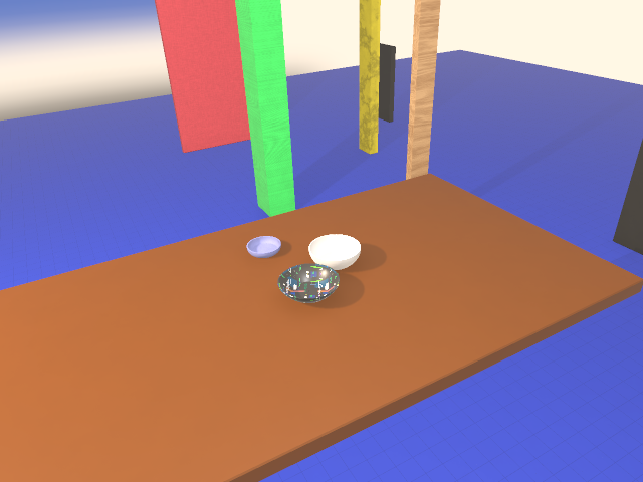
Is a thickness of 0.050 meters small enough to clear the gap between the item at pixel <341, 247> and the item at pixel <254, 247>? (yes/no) yes
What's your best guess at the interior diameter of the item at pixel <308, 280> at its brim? 0.107 meters
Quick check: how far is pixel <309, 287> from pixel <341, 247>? 0.142 meters
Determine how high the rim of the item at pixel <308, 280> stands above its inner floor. 0.025 meters
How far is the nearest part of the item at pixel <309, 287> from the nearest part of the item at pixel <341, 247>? 0.010 meters
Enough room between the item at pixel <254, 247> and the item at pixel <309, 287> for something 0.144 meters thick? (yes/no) no
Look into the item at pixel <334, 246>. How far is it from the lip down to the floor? 0.031 meters
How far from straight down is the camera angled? 60°
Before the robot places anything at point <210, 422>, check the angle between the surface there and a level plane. 0°
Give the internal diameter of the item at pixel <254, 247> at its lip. 0.066 meters
